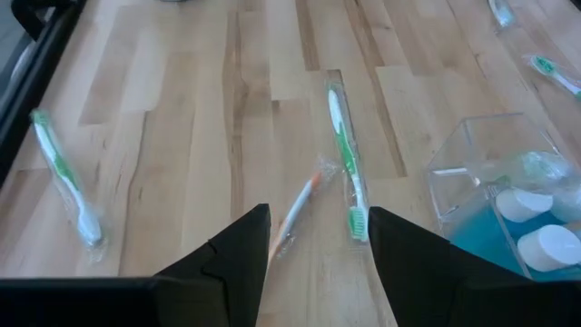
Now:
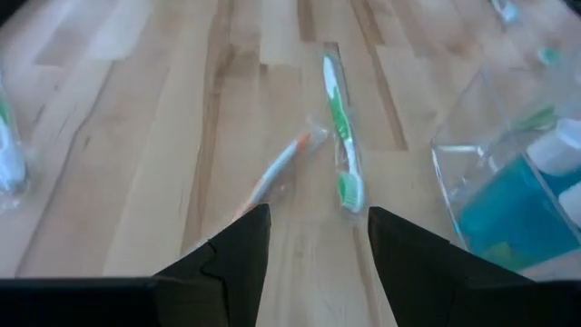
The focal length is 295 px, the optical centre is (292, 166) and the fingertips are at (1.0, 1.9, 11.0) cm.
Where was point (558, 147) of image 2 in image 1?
[516, 205]
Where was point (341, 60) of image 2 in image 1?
[344, 88]
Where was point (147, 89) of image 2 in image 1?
[179, 138]
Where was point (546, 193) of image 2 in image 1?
[506, 237]
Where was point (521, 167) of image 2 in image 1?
[492, 212]
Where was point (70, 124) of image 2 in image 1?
[123, 181]
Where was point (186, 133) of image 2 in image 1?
[218, 179]
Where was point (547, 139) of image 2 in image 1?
[509, 197]
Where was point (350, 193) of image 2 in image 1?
[359, 226]
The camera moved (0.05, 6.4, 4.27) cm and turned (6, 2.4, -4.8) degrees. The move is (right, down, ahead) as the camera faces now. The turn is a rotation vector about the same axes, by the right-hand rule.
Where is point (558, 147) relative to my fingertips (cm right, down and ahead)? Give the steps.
Same point in image 1: (516, 205)
Lens distortion: small
Corrected for the turn = (516, 205) rotated by (-6, -2.4, 4.8) degrees = (497, 253)
Parallax in y = 253 - 147 = 106 px
Pixels from centre = 253 - 166 = 87 px
Depth = (focal length · move down - pixels from centre · move ahead) / parallax = (295 · 6.4 - 87 · 4.27) / 106 = (1888 - 371.49) / 106 = 1516.51 / 106 = 14.3 cm
Right of the camera ≈ 13.1 cm
Down from the camera ≈ -0.9 cm
Offset = (right, down, depth) - fingertips = (13.1, -0.9, 14.3) - (1.0, 1.9, 11.0) = (12.1, -2.8, 3.3) cm
Would the fingertips close on that exact spot? no
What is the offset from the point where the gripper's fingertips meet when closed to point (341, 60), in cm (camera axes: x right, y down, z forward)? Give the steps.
Same point in image 1: (344, 88)
Lens distortion: small
Corrected for the turn = (344, 88) rotated by (-6, -2.4, 4.8) degrees = (335, 125)
Parallax in y = 125 - 60 = 65 px
Pixels from centre = 125 - 166 = -41 px
Depth = (focal length · move down - pixels from centre · move ahead) / parallax = (295 · 6.4 - (-41) · 4.27) / 65 = (1888 - (-175.07)) / 65 = 2063.07 / 65 = 31.7 cm
Right of the camera = (x - centre x) · depth / focal length = (341 - 292) · 31.7 / 295 = 5.3 cm
Down from the camera = (y - centre y) · depth / focal length = (60 - 166) · 31.7 / 295 = -11.4 cm
Offset = (right, down, depth) - fingertips = (5.3, -11.4, 31.7) - (1.0, 1.9, 11.0) = (4.3, -13.3, 20.7) cm
Would the fingertips close on that exact spot? no
